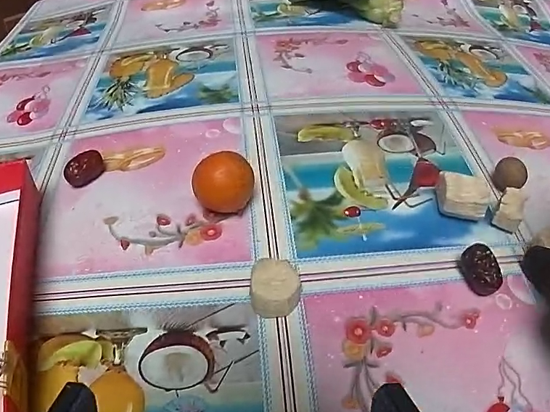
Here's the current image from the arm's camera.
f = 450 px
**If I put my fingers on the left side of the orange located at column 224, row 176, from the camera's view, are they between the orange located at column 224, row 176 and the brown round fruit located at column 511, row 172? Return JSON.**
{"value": "no"}

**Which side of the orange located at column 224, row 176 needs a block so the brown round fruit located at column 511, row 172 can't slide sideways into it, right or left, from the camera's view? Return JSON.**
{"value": "right"}

